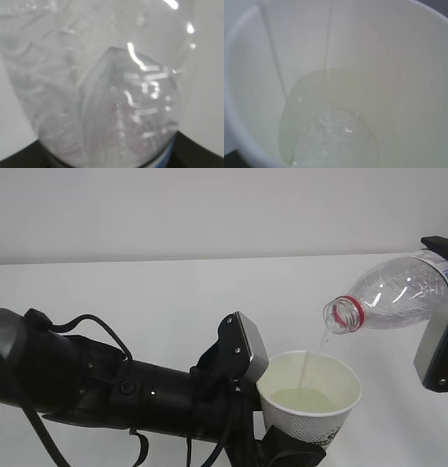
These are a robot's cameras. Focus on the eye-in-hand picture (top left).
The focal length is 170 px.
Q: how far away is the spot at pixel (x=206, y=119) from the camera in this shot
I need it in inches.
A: 9.1 in
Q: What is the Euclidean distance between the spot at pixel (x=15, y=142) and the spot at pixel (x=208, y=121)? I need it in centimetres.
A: 24.4 cm
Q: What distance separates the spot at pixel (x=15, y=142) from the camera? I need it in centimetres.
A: 20.5 cm
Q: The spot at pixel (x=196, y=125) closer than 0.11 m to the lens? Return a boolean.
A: False
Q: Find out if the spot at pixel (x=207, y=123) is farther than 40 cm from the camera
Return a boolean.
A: False
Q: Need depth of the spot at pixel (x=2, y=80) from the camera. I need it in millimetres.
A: 221 mm
